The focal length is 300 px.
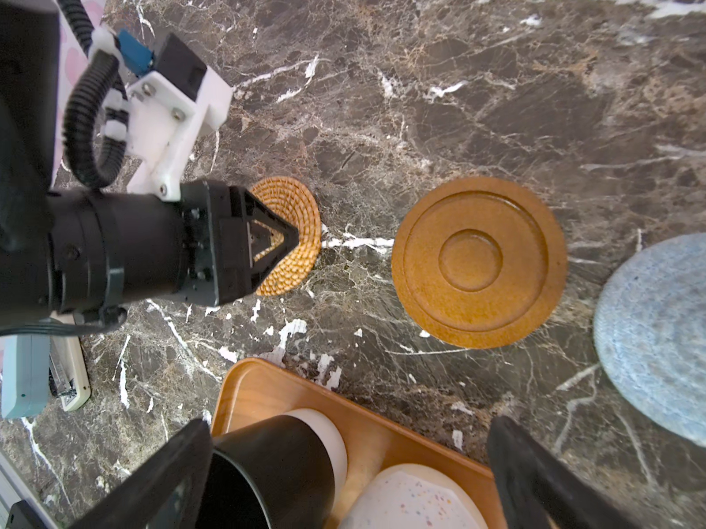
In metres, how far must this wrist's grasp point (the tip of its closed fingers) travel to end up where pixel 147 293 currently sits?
0.13

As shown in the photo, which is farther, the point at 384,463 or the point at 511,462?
the point at 384,463

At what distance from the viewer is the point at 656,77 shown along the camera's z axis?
7.35 inches

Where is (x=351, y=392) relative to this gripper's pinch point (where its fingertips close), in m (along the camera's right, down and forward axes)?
(0.000, 0.043, 0.140)

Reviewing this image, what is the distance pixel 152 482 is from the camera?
0.07m

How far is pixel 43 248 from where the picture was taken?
11.4 centimetres

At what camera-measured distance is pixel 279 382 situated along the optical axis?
0.26m

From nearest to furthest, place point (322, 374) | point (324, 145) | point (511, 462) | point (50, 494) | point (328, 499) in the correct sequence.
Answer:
point (511, 462), point (328, 499), point (322, 374), point (324, 145), point (50, 494)

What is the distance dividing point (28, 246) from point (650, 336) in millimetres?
297

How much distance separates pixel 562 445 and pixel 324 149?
0.877 ft

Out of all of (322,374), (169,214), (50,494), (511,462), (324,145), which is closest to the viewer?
(511,462)

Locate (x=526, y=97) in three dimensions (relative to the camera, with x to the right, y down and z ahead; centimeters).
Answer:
(12.2, -11.0, 21.3)

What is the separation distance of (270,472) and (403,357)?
0.11 m

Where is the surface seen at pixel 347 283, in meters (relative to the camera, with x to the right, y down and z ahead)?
(-0.005, 0.015, 0.246)

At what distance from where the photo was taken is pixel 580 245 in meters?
0.19

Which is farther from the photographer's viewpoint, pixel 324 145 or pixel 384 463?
pixel 324 145

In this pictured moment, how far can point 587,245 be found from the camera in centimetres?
19.0

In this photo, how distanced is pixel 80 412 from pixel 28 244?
0.38 meters

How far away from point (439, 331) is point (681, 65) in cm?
20.8

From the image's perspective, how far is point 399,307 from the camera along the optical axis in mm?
228

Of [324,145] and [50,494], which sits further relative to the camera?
[50,494]

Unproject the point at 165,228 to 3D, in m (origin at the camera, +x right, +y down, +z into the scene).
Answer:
(-0.099, -0.018, 0.154)

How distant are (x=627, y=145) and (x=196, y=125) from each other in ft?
0.87

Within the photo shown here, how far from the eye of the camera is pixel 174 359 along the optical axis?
310 millimetres

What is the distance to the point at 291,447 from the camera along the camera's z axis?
178 millimetres

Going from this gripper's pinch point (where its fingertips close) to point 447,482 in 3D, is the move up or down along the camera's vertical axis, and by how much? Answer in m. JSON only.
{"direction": "down", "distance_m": 0.073}

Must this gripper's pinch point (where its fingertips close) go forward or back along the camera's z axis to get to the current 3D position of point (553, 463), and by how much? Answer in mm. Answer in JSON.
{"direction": "back", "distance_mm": 22}
